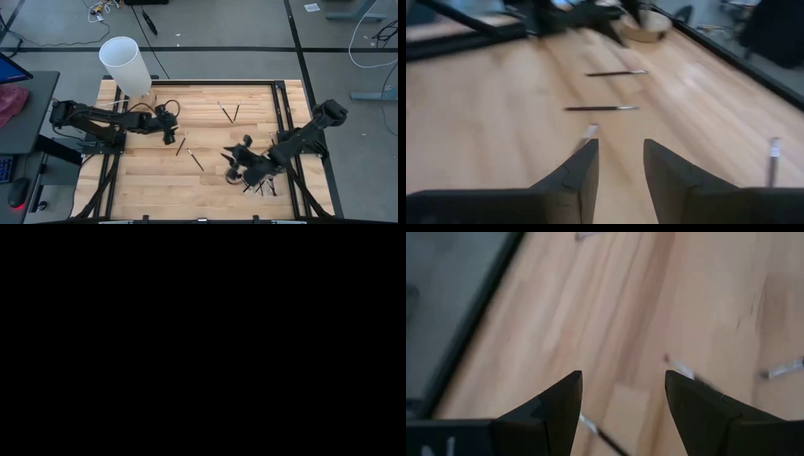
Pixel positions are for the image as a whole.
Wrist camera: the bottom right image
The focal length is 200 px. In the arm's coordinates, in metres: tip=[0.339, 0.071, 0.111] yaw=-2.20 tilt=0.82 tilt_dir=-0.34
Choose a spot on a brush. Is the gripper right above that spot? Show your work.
Brush: pixel (595, 430)
Spot straight below the gripper: (649, 408)
Gap right in the picture ≈ -0.060 m
Gap up in the picture ≈ -0.021 m
Picture right, in the arm's axes = (cos(yaw), sin(yaw)) = (cos(-2.20), sin(-2.20)) = (-0.589, -0.808)
Picture up, in the arm's axes = (-sin(yaw), cos(yaw)) = (0.808, -0.589)
Move = gap right × picture right + gap up × picture up = -0.060 × (-0.589, -0.808) + (-0.021) × (0.808, -0.589) = (0.018, 0.061) m
Target = tip + move = (0.339, 0.071) + (0.018, 0.061) = (0.357, 0.132) m
Distance to move = √(0.018² + 0.061²) = 0.064 m
Lined up (within 0.02 m)? 0.064 ≥ 0.02, so no
